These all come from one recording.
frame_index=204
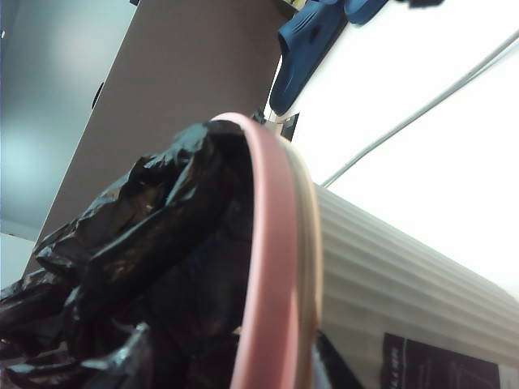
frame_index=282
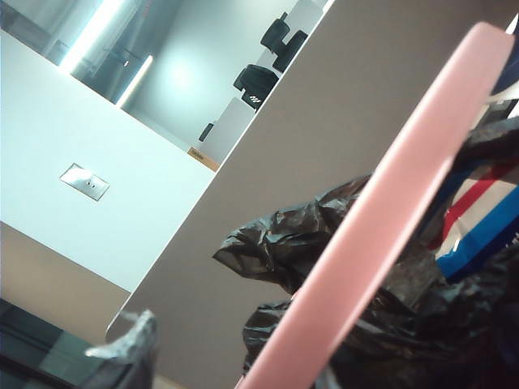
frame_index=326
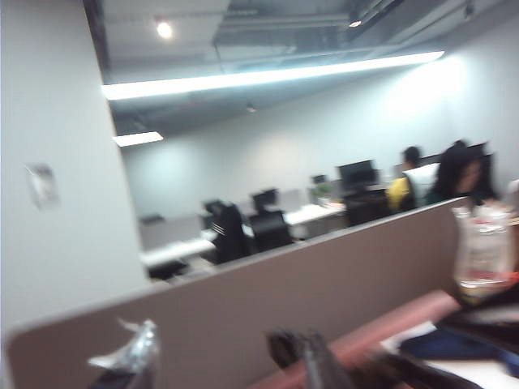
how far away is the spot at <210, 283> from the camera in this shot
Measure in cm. 81
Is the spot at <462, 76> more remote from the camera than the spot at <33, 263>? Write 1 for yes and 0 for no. 1
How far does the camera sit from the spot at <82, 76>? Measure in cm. 233
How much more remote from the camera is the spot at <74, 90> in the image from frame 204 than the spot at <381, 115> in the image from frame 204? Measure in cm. 449
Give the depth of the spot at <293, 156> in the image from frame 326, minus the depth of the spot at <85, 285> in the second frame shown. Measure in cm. 411
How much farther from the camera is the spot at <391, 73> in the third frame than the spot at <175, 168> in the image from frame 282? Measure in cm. 330
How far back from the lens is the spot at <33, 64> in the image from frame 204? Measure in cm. 477
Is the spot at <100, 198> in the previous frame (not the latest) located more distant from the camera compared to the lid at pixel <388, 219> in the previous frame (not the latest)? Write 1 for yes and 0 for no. 1
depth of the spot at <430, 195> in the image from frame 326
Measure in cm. 216
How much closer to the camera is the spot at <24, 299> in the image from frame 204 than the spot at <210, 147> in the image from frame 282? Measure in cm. 402
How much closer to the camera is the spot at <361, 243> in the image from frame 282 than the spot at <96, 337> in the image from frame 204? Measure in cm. 5
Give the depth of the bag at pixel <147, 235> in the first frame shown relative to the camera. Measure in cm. 13
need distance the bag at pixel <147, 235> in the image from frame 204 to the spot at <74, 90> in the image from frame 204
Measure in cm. 571
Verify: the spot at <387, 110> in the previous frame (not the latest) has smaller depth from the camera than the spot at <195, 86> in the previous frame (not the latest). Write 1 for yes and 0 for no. 1
